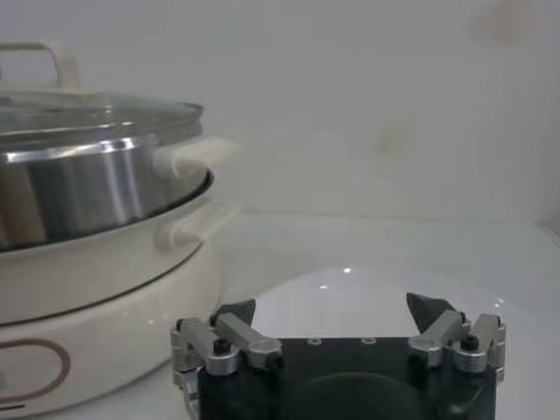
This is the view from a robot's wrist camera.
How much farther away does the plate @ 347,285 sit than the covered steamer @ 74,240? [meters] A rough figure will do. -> About 0.17 meters
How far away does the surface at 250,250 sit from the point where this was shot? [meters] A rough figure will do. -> About 0.58 meters
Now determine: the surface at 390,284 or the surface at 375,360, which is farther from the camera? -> The surface at 390,284
